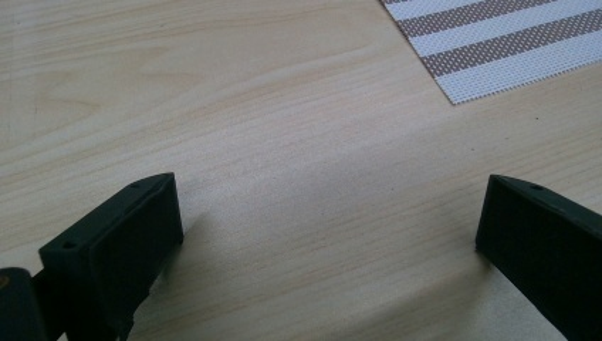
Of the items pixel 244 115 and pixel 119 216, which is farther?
pixel 244 115

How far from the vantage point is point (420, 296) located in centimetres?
8.8

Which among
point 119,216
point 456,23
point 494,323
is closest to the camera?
point 119,216

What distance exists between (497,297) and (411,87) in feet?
0.258

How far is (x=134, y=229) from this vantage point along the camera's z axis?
6.5 cm

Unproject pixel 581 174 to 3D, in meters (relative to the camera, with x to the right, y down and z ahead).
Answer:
(0.096, 0.001, 0.105)

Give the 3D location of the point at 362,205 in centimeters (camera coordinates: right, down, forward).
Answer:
(2.0, 1.1, 10.0)

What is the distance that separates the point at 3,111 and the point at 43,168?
0.035 metres

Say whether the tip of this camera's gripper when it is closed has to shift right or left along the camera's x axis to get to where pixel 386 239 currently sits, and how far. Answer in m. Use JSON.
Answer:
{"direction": "right", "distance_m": 0.017}

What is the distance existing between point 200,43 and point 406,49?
89mm

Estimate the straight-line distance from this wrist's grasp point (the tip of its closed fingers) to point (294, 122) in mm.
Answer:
28

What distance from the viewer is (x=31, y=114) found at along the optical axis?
117mm

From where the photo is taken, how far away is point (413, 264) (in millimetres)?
92

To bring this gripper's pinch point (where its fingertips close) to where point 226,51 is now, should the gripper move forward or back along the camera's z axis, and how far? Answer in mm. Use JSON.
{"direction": "forward", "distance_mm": 18}

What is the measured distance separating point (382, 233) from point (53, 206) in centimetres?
10.8

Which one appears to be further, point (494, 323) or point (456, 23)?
point (456, 23)

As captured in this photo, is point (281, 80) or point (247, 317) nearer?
point (247, 317)

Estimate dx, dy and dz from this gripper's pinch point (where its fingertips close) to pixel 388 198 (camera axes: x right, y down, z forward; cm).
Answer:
(1.9, 0.2, -1.2)

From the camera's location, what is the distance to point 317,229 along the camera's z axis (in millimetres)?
97

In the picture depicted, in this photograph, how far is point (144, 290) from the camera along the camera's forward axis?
68 millimetres

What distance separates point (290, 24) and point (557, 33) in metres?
0.118

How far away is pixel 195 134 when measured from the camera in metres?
0.113

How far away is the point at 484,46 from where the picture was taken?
0.132 m

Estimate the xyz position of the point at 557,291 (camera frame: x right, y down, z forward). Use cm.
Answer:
(5.4, 2.5, 6.4)

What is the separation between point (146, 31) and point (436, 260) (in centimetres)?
14.9

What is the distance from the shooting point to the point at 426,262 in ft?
0.303

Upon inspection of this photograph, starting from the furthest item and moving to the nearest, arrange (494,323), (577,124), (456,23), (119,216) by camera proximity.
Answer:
(456,23), (577,124), (494,323), (119,216)
